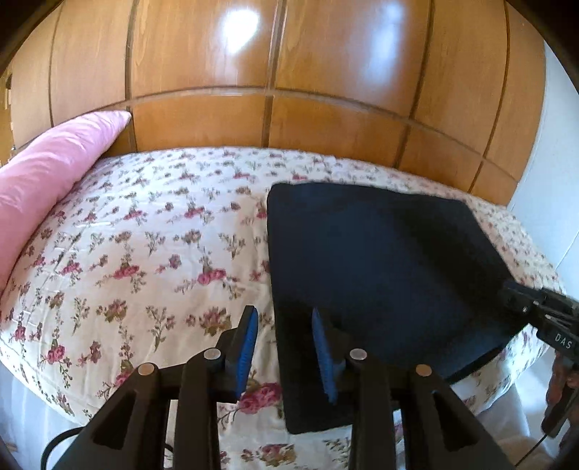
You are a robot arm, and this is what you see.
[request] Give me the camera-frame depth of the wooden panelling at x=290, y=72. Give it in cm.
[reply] Somewhere near 37 centimetres.
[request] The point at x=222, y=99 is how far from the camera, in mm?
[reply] 401 millimetres or so.
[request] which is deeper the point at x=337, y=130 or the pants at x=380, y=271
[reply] Probably the point at x=337, y=130.
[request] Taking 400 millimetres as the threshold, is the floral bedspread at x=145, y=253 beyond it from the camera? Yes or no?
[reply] No
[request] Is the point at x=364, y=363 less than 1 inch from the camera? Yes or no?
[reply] No
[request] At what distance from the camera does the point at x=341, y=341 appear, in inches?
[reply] It's about 3 inches away.
